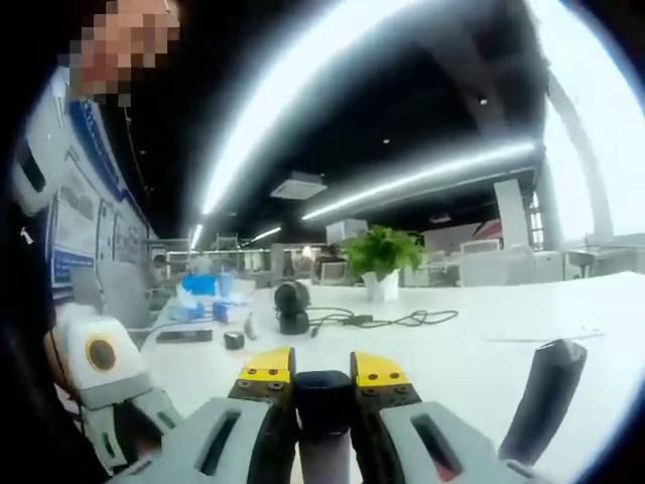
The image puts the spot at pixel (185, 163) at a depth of 2.60 m.
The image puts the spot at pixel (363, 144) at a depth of 2.86 m.
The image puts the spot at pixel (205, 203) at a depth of 4.02 m.
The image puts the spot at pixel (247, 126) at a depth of 2.06 m.
